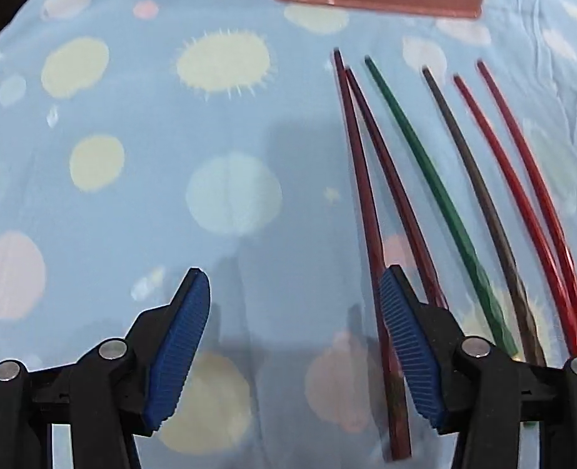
How much distance separates the camera from the spot at pixel (154, 358)?
A. 46 mm
B. 15 mm
C. 81 mm
D. 26 mm
=> C
Depth to the spot at pixel (417, 284), please.
A. 43 mm
B. 177 mm
C. 358 mm
D. 87 mm
=> B
How far is the spot at pixel (451, 379) from where the picture was taken?
A. 45 mm
B. 75 mm
=> B
